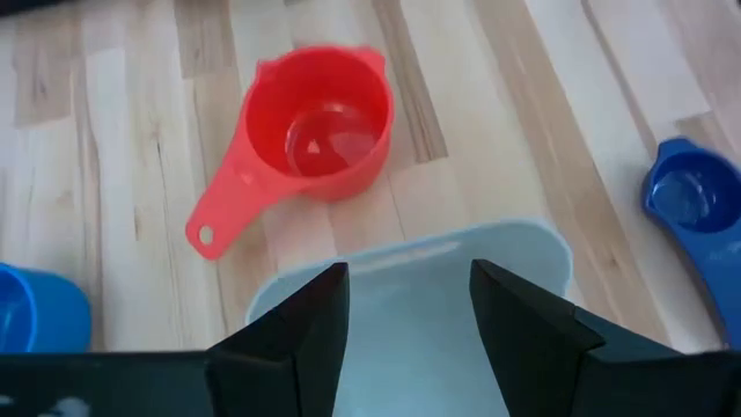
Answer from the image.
Reading the scene right to left like a line of text, which comes first, the red cup near (309, 143) or the blue measuring cup near (692, 178)?
the blue measuring cup

Sweeping sideways from the photo's centre, which direction gets you to the blue measuring cup near (692, 178) before you hit the edge, left or right?
right

